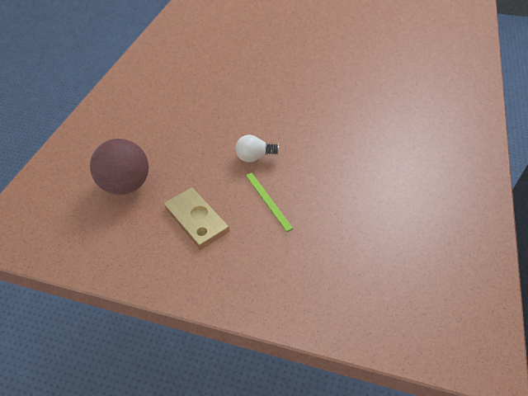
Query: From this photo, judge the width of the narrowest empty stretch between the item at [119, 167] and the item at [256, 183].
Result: 11.8 centimeters
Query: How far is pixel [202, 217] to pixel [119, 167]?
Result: 10.8 centimeters
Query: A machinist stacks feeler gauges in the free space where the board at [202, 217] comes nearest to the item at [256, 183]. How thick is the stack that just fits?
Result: 5.6 centimeters
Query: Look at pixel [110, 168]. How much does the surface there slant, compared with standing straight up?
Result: 42°
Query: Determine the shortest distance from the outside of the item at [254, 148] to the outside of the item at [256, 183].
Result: 1.5 centimeters
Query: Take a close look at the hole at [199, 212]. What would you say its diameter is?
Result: 2.0 centimeters
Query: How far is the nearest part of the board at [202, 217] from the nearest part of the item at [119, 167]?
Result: 3.5 centimeters
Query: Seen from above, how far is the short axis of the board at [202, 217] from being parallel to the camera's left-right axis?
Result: 37°
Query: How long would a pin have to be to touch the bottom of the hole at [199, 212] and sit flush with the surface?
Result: 0.5 centimeters
